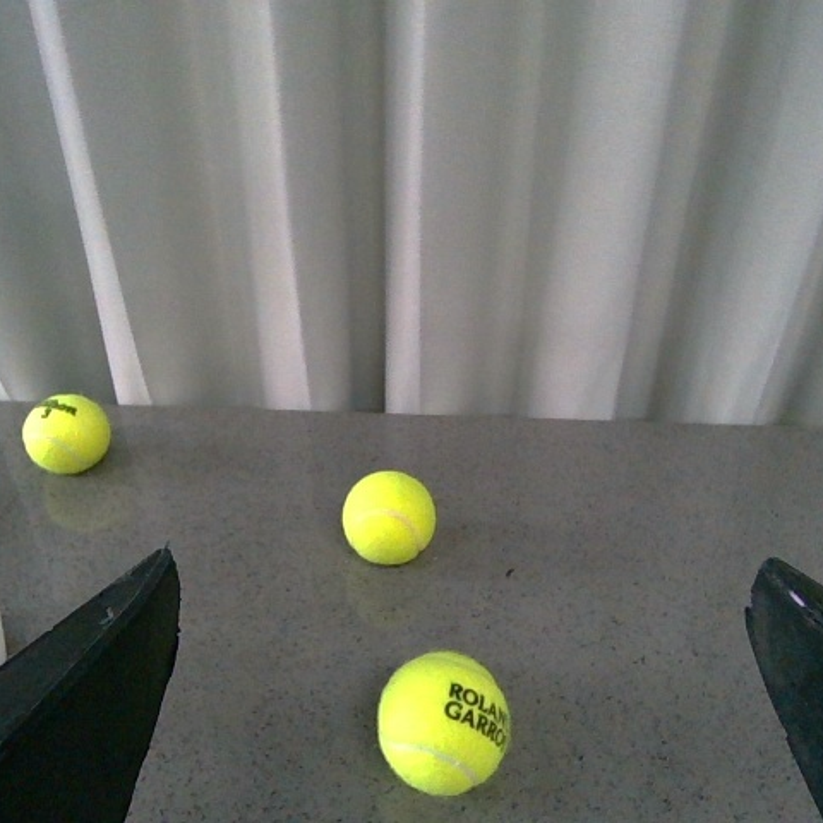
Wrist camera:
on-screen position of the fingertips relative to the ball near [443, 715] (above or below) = above
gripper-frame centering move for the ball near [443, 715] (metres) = right 0.014, down 0.215
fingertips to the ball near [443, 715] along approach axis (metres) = 0.134
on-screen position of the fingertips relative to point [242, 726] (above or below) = above
